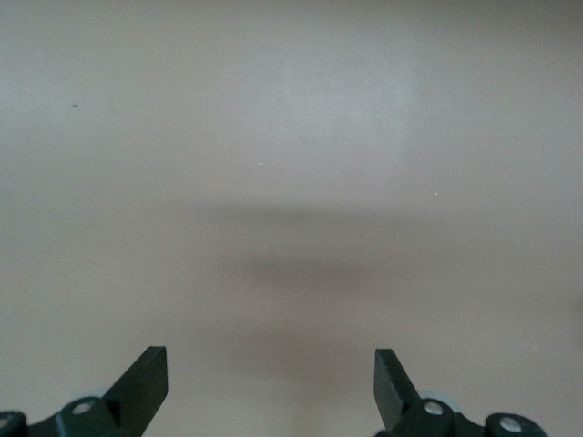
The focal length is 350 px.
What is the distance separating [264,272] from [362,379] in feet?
0.830

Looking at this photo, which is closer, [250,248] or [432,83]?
[432,83]

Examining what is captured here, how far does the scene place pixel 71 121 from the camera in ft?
1.850

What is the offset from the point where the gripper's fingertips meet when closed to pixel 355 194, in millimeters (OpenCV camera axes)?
(105, -106, 384)

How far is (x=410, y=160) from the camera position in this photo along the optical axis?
531mm

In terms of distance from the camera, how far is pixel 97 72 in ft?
1.786

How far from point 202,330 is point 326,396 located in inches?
9.80

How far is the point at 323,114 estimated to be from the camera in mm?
528

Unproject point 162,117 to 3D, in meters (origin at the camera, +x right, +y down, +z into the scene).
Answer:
(-0.206, -0.164, 0.550)

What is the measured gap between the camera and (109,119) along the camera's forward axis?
558mm

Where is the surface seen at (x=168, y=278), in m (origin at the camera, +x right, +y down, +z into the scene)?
(-0.215, 0.096, 0.604)

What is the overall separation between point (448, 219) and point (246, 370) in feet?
1.408

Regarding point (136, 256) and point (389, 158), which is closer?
point (389, 158)

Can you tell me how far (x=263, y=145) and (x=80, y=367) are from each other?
0.539 m

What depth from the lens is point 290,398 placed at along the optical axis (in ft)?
2.070

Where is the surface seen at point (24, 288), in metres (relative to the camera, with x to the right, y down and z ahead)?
(-0.489, 0.119, 0.633)

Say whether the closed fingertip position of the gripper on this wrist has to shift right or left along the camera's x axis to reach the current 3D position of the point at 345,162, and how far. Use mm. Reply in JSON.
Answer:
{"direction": "right", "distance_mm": 89}

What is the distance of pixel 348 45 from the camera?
0.506 m

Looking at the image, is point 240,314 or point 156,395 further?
point 240,314

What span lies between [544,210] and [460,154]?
15.5 centimetres

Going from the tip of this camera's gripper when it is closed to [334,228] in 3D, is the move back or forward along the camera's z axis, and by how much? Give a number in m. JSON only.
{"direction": "forward", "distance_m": 0.398}

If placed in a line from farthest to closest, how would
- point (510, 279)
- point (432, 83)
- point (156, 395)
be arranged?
1. point (510, 279)
2. point (432, 83)
3. point (156, 395)

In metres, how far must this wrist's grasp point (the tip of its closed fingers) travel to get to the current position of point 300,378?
0.504

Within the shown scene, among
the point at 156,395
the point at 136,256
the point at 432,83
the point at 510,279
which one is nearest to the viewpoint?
the point at 156,395

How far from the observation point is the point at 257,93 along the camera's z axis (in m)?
0.530

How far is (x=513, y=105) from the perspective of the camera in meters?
0.503

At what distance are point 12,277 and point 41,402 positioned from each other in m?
0.257
